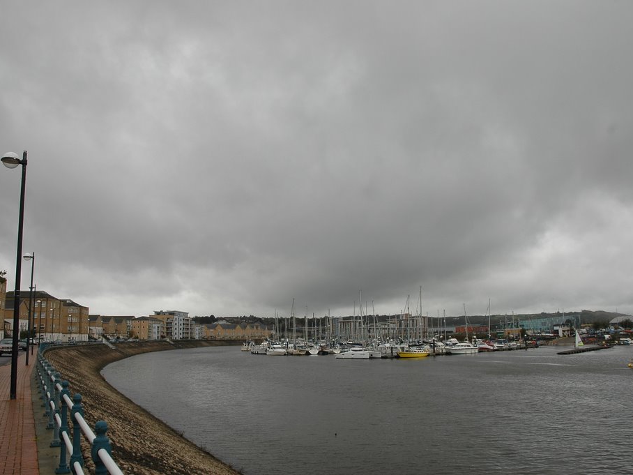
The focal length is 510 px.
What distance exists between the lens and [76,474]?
6414 mm

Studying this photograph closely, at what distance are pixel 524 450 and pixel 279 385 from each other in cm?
3286

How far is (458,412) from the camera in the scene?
115 feet

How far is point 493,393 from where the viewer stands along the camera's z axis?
4613 cm

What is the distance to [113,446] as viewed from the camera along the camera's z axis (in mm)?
14994

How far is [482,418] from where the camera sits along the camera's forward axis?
107 ft

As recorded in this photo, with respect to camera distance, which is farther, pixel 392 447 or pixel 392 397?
pixel 392 397

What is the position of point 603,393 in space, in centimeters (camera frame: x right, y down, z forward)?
(2557, 1388, 4615)

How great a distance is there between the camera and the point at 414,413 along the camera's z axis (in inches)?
1363

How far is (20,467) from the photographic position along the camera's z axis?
9656 mm

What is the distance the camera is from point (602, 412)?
35224 mm

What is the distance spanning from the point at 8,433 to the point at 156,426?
1376 cm

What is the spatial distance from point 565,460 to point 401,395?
879 inches

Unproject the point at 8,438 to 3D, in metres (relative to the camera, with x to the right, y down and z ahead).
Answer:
(-7.35, 4.79, 12.07)

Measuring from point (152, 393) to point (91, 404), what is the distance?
2364 cm

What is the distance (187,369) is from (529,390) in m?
48.9

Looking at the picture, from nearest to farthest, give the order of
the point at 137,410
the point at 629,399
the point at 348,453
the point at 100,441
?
the point at 100,441
the point at 348,453
the point at 137,410
the point at 629,399

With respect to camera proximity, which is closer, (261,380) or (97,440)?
(97,440)

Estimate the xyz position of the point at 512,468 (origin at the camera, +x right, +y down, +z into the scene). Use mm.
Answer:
(8211, 9672, 21600)

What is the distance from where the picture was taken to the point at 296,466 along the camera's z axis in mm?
21718

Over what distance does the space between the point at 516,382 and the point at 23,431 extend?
53.2 m

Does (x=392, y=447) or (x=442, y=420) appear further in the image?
(x=442, y=420)

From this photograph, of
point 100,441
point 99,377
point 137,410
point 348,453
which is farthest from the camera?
point 99,377
